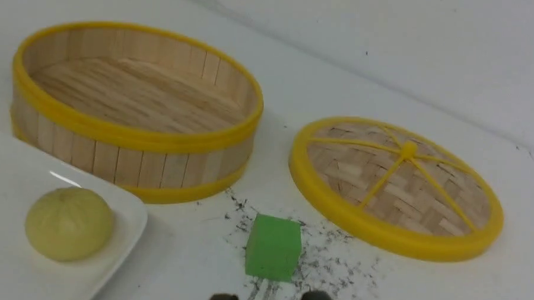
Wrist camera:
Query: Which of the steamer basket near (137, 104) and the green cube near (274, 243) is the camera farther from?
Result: steamer basket
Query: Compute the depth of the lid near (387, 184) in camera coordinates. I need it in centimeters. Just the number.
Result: 50.2
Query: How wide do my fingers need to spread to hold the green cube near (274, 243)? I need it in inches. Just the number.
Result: 1.6
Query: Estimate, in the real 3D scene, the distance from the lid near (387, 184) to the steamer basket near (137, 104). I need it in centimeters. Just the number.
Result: 24.9
